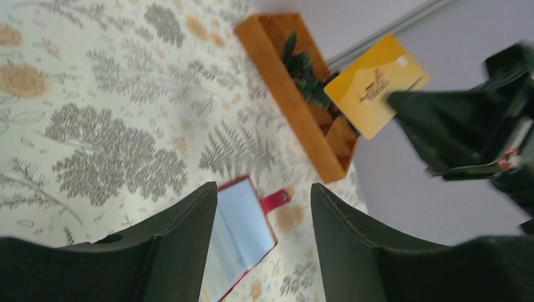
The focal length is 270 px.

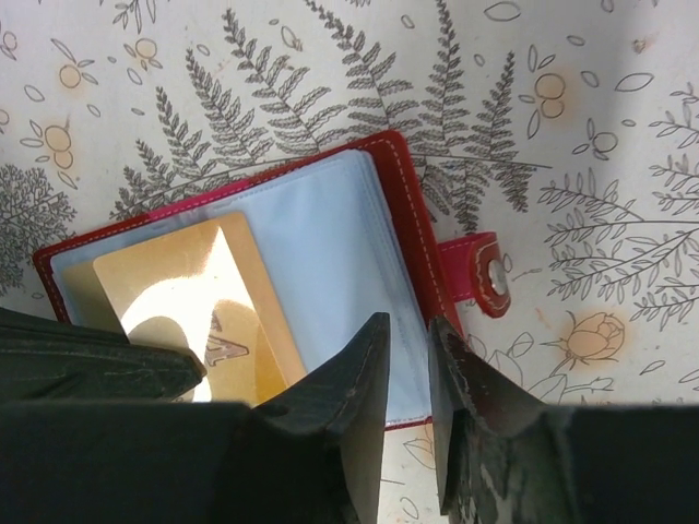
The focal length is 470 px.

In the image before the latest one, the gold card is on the right.
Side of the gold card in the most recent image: left.
